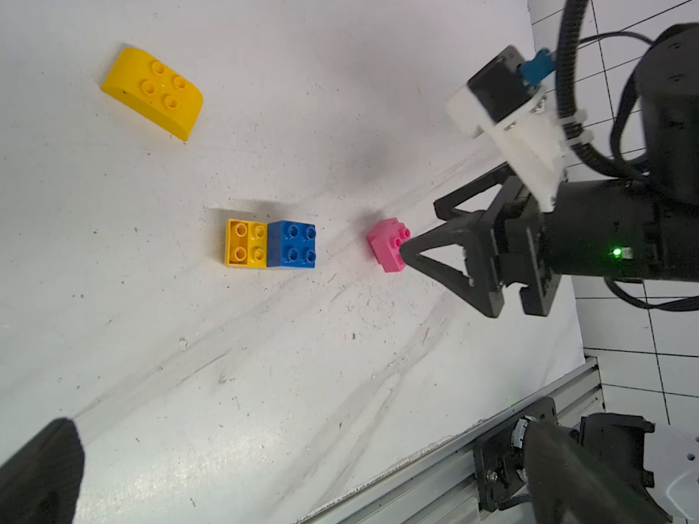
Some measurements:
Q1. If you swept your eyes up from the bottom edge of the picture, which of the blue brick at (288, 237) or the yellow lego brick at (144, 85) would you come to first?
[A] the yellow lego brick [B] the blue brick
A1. B

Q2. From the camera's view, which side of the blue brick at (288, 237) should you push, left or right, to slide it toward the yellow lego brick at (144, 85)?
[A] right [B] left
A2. A

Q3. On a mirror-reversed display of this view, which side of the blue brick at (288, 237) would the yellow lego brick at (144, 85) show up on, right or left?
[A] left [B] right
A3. B

